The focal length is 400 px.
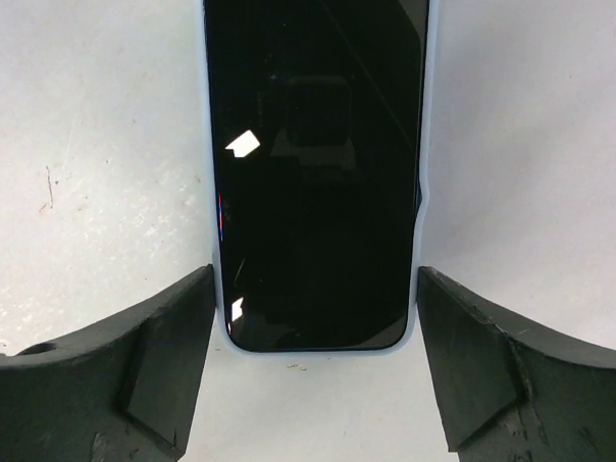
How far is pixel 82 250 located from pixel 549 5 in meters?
0.194

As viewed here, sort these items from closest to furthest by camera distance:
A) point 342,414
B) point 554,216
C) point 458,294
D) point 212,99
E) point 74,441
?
point 74,441 → point 458,294 → point 212,99 → point 554,216 → point 342,414

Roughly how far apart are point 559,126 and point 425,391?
12.2 centimetres

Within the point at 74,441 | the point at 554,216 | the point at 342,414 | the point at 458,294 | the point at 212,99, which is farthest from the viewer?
the point at 342,414

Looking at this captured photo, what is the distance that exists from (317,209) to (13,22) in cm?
12.1

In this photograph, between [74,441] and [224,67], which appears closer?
[74,441]

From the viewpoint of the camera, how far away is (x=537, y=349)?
0.231 ft

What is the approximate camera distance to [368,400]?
0.177 m

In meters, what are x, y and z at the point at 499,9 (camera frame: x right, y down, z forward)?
(0.066, -0.077, 0.134)

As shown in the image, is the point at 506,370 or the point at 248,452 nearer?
the point at 506,370

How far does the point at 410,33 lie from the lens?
12.7 centimetres

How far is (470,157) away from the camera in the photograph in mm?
148

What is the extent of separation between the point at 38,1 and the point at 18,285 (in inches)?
4.16

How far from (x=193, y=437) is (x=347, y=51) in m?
0.174

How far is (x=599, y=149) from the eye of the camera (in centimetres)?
14.7

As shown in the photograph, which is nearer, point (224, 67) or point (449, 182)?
point (224, 67)

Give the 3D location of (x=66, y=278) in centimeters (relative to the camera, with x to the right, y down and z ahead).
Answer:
(-9.7, 1.9, 16.1)

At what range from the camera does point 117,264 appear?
16.0 centimetres

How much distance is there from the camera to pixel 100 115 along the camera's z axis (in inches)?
5.68

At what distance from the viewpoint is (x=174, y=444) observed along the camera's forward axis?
106mm

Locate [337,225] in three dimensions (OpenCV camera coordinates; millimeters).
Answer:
(10, -2, 142)

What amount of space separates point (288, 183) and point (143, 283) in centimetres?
7.4

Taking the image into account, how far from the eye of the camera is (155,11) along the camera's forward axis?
13.5 cm
